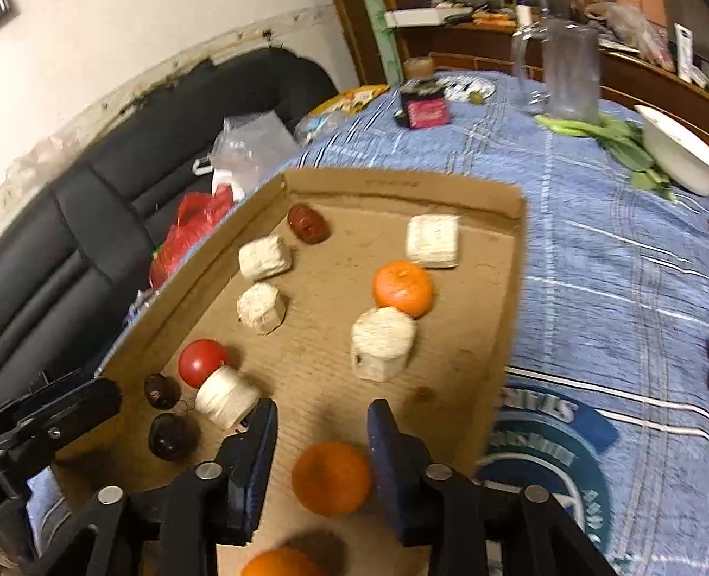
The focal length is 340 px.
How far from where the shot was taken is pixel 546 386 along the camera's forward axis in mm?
148

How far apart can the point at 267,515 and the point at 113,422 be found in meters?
0.129

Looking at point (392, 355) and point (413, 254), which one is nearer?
point (392, 355)

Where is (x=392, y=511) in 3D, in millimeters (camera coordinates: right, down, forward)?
(11, 55, 69)

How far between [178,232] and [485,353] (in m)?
0.598

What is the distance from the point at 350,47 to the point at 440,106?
1.165m

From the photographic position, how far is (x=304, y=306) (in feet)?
0.698

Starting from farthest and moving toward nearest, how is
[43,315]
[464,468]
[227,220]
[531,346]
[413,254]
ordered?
[43,315] > [227,220] > [413,254] > [531,346] > [464,468]

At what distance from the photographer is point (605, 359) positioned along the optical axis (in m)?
0.147

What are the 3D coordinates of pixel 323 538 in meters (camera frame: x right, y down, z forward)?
(-0.011, 0.110, 0.117)

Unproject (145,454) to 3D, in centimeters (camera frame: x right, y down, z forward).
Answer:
(-12.7, 10.0, 15.7)

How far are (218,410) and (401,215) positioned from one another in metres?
0.191

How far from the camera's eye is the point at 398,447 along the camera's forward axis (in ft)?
0.286

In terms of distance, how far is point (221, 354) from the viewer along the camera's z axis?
17.5 cm

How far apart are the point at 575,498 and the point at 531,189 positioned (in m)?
0.234

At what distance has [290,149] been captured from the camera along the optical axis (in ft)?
2.339

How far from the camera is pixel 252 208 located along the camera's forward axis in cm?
26.3

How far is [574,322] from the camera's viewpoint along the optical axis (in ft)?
0.551

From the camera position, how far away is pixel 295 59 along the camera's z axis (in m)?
1.017

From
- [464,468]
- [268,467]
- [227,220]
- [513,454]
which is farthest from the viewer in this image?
[227,220]

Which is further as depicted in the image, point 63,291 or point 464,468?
point 63,291

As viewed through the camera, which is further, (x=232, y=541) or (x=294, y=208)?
(x=294, y=208)

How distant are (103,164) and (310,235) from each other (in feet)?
2.975
